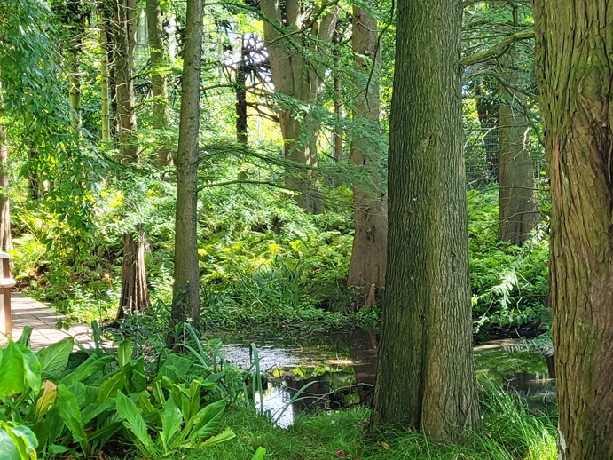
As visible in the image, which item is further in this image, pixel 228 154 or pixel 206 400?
pixel 228 154

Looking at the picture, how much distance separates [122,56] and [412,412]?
22.9 feet

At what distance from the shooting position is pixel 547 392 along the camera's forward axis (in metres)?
6.85

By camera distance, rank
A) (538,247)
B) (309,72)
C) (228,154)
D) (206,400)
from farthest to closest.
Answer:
(309,72) → (538,247) → (228,154) → (206,400)

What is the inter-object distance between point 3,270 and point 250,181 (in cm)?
365

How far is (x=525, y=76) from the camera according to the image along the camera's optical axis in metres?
6.83

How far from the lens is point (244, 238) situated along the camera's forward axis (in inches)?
562

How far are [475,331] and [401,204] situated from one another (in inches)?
224

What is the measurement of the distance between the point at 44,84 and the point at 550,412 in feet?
16.5

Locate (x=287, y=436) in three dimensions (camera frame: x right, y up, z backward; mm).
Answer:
(-127, -1394, -5189)

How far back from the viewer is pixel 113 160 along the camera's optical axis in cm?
822

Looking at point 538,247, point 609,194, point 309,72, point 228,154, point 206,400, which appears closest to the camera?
point 609,194

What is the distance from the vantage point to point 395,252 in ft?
16.5

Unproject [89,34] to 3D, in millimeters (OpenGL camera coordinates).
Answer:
(-2869, 2585, -9986)

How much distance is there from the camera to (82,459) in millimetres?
4535

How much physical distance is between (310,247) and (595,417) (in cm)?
1212

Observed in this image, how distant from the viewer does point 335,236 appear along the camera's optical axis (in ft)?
48.0

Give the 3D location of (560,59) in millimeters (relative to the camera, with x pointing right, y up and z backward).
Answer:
(678, 455, -2021)

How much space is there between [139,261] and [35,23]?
388 cm

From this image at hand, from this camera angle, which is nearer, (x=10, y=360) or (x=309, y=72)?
(x=10, y=360)

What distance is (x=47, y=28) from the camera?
699 centimetres

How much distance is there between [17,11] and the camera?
648 centimetres

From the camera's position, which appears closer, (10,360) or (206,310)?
(10,360)
